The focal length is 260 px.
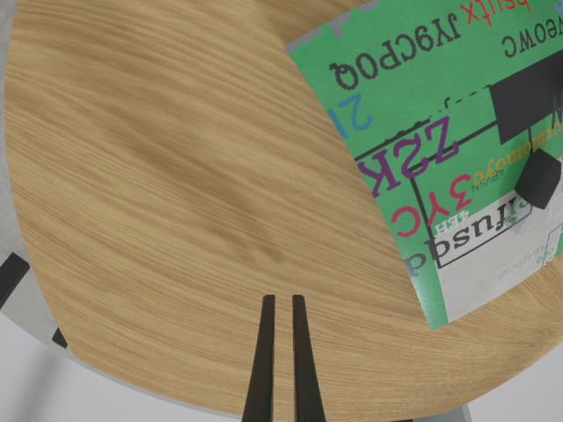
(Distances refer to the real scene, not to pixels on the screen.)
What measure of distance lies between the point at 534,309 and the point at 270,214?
0.290 metres

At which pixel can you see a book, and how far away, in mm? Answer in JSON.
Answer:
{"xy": [448, 133], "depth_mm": 71}

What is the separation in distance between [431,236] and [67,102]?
0.537 ft

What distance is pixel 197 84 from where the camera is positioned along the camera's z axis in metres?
0.077

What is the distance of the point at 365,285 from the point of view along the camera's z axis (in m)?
0.130

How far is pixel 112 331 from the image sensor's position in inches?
7.25

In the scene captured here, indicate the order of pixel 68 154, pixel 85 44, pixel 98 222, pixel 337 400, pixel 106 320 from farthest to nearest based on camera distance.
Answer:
pixel 337 400, pixel 106 320, pixel 98 222, pixel 68 154, pixel 85 44

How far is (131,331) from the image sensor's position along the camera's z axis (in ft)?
0.580

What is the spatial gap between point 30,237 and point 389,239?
0.230m

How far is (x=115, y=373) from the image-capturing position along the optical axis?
271mm

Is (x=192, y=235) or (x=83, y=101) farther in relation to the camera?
(x=192, y=235)

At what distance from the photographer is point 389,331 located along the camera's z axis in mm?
159

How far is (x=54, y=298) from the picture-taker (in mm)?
167

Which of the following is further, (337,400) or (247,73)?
(337,400)

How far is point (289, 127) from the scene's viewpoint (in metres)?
0.086

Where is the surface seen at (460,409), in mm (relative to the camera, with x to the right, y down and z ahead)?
(701, 777, 632)

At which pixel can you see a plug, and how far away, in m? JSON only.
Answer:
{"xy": [533, 190], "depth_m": 0.067}

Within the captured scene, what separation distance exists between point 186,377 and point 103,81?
282 mm

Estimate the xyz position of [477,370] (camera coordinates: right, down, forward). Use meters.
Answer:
(0.283, 0.231, 0.250)
